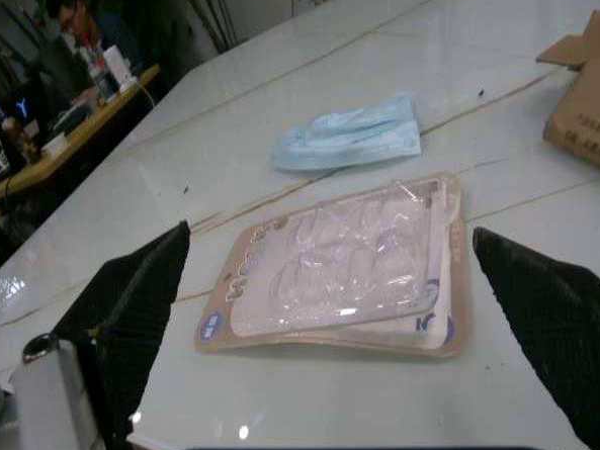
In this photo, of the surface at (420, 24) and the surface at (529, 262), the more distant one is the surface at (420, 24).
Between the surface at (24, 110) and the surface at (341, 147), the one more in the foreground is the surface at (341, 147).
From the viewpoint of this photo, the surface at (71, 15) is 80.5 inches away.
